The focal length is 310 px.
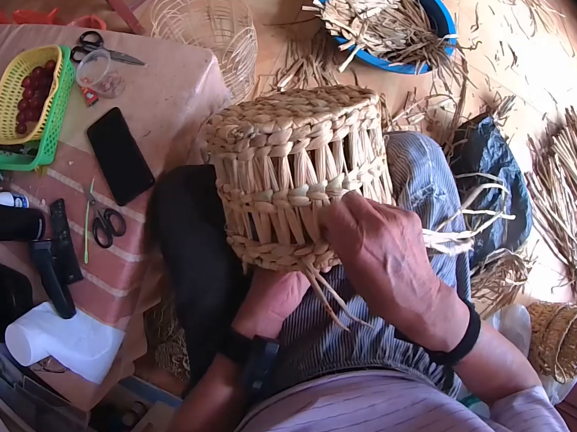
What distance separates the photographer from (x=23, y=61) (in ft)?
1.241

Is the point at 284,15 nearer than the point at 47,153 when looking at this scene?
No

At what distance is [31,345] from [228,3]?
2.871 feet

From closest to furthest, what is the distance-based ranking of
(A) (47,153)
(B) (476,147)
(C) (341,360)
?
(C) (341,360) < (A) (47,153) < (B) (476,147)

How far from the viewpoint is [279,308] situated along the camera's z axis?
38.5cm

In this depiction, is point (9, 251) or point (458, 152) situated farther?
point (458, 152)

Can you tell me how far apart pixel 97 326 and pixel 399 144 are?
571mm

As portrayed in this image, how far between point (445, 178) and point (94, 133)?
572 millimetres

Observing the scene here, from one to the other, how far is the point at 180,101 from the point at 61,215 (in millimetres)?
287

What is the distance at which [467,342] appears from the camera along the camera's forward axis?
256mm

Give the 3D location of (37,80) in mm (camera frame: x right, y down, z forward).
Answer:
(-512, -272, 426)

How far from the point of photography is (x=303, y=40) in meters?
0.892

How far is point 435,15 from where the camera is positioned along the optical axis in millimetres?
809

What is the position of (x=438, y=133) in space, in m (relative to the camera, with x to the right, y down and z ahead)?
(0.482, -0.254, 0.873)

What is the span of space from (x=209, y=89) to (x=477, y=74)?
98.1 cm

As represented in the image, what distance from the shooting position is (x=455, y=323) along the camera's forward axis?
0.835ft

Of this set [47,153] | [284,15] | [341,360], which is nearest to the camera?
[341,360]

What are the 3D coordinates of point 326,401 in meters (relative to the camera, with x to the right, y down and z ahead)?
(0.043, 0.194, 0.278)

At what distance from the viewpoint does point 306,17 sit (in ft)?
2.927

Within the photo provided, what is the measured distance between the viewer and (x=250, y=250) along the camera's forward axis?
369mm

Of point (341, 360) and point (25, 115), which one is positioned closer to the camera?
point (341, 360)

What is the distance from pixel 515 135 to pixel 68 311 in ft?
4.521

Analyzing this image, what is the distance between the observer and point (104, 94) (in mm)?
429
